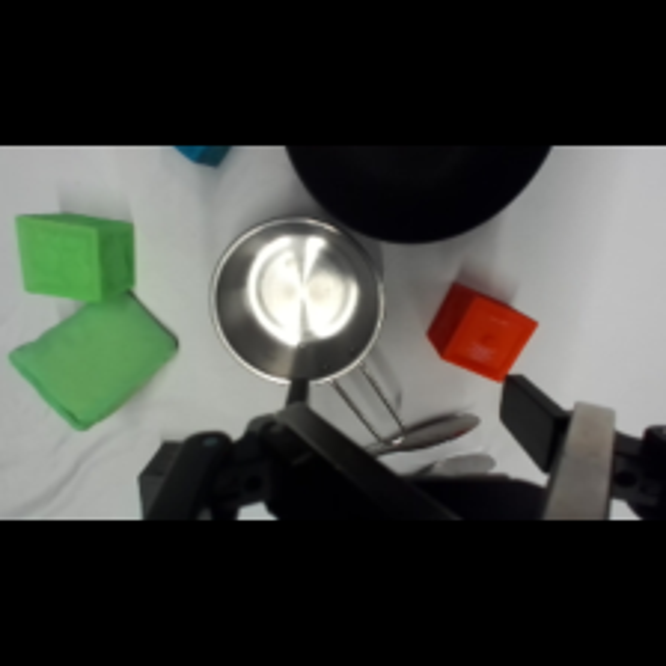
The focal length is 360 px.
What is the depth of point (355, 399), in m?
0.345
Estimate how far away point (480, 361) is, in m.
0.278
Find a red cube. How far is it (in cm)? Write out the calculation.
Position in the image: (480, 334)
Edges: (464, 366), (496, 302)
Span in pixels = sqrt((496 - 464)**2 + (366 - 302)**2) = 72 px
True span ~ 5.3 cm
Depth = focal length * true span / span in pixels = 360 * 5.3 / 72 = 26.5 cm
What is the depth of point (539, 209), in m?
0.291
